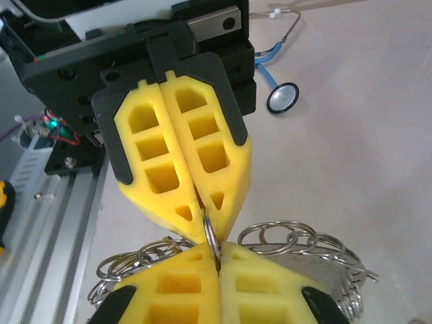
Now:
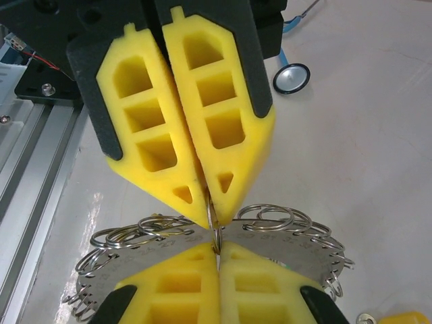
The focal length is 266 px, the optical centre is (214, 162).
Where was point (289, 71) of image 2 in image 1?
[279, 92]
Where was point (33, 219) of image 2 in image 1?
[67, 279]
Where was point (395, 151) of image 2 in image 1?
[408, 139]
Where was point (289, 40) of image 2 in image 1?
[274, 65]
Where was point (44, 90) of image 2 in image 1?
[66, 163]
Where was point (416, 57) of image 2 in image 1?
[407, 44]
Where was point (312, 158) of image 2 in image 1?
[319, 166]
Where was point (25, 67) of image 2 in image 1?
[51, 149]
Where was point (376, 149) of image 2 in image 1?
[386, 142]
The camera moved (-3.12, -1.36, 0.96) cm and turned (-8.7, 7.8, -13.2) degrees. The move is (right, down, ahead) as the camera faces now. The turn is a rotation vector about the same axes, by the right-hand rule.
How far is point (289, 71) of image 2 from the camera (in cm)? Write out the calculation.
Match in image 1: (279, 92)
Lens distortion: small
Corrected for the turn = (279, 92) rotated by (8.7, -7.8, 13.2) degrees = (263, 63)
Shift in x = 263 - 289 = -26 px
Pixels from centre = 263 - 214 = 49 px
Depth = (focal length * move right - pixels from centre * move ahead) / shift = (266 * (-3.12) - 49 * 0.96) / (-26) = (-829.92 - 47.04) / (-26) = -876.96 / (-26) = 33.7 cm
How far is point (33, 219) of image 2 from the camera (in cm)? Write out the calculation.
Match in image 1: (67, 279)
Lens distortion: small
Corrected for the turn = (67, 279) rotated by (8.7, -7.8, 13.2) degrees = (4, 201)
Shift in x = 4 - 33 = -29 px
Pixels from centre = 4 - 214 = -210 px
Depth = (focal length * move right - pixels from centre * move ahead) / shift = (266 * (-3.12) - (-210) * 0.96) / (-29) = (-829.92 - (-201.6)) / (-29) = -628.32 / (-29) = 21.7 cm
